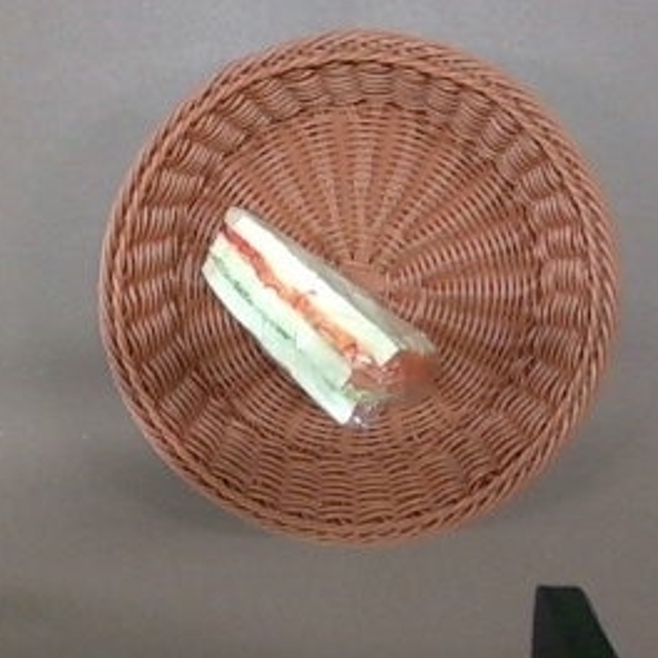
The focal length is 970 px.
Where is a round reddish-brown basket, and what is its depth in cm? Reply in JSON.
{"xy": [519, 178], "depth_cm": 56.9}
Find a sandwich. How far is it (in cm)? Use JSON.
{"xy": [317, 322], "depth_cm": 50.1}
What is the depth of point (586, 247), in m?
0.548
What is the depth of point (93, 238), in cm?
59.5
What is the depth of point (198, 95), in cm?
53.3
